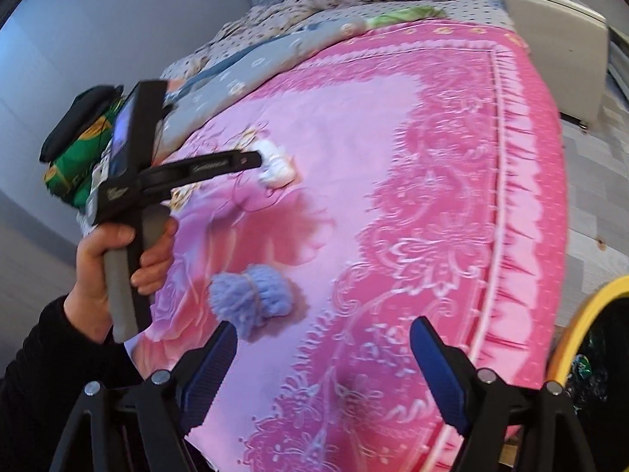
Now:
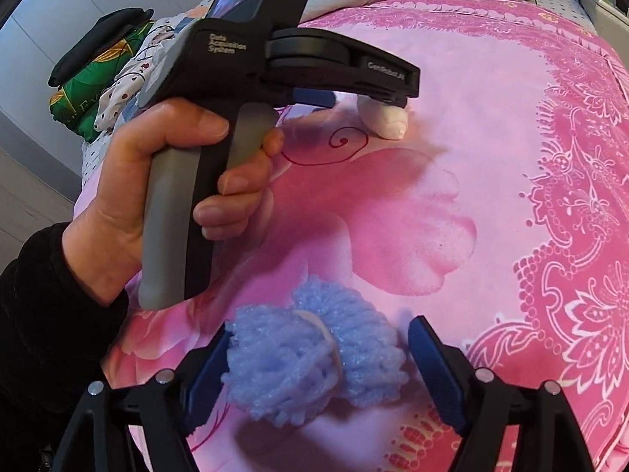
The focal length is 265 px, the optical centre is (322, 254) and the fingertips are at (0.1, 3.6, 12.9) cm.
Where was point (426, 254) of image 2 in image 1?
[308, 242]
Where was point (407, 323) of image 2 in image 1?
[300, 277]
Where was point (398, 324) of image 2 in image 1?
[296, 279]
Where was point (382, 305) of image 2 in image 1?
[286, 272]
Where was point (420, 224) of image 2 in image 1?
[306, 228]
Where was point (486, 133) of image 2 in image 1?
[357, 162]
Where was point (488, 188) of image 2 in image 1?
[346, 198]
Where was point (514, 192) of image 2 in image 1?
[362, 195]
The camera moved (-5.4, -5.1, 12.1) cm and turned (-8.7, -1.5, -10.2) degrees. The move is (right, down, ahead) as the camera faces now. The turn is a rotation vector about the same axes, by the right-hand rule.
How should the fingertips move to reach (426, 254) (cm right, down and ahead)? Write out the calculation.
Match in image 1: (308, 242)
Lens distortion: small
With the camera's turn undone = (308, 242) rotated by (8.7, 1.5, 10.2) degrees = (321, 200)
Parallax in x = 321 - 426 = -105 px
Pixels from centre = 321 - 322 = -1 px
Depth = (focal length * move right - pixels from centre * move ahead) / parallax = (265 * (-5.4) - (-1) * 12.1) / (-105) = (-1431 - (-12.1)) / (-105) = -1418.9 / (-105) = 13.5 cm
Right of the camera ≈ 5.6 cm
Down from the camera ≈ 0.0 cm
From the fingertips = (right, down, depth) - fingertips = (5.6, 0.0, 13.5) - (0.1, 3.6, 12.9) = (5.5, -3.6, 0.6) cm
Between the fingers? no
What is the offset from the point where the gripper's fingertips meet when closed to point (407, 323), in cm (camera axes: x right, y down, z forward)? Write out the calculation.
Match in image 1: (300, 277)
Lens distortion: small
With the camera's turn undone = (300, 277) rotated by (8.7, 1.5, 10.2) degrees = (307, 233)
Parallax in x = 307 - 407 = -100 px
Pixels from centre = 307 - 322 = -15 px
Depth = (focal length * move right - pixels from centre * move ahead) / parallax = (265 * (-5.4) - (-15) * 12.1) / (-100) = (-1431 - (-181.5)) / (-100) = -1249.5 / (-100) = 12.5 cm
Right of the camera ≈ 4.3 cm
Down from the camera ≈ 3.5 cm
From the fingertips = (right, down, depth) - fingertips = (4.3, 3.5, 12.5) - (0.1, 3.6, 12.9) = (4.2, -0.1, -0.4) cm
Between the fingers? maybe
